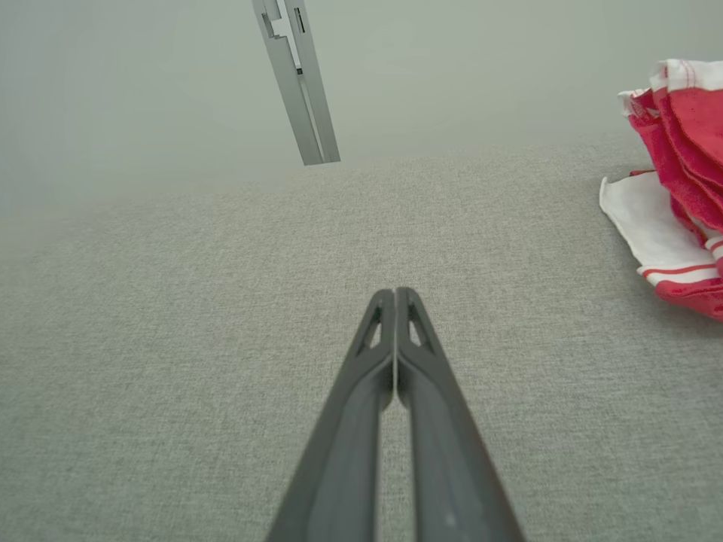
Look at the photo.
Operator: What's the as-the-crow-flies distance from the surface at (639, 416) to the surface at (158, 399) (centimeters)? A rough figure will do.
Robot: 24 centimeters.
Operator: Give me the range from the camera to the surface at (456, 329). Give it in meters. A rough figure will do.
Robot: 0.21 meters.
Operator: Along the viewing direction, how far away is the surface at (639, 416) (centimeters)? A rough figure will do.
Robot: 16 centimeters.
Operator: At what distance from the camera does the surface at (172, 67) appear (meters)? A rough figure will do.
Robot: 0.67 meters.
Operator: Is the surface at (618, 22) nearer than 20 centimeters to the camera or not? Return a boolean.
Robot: False
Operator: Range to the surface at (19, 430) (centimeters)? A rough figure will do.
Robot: 21 centimeters.
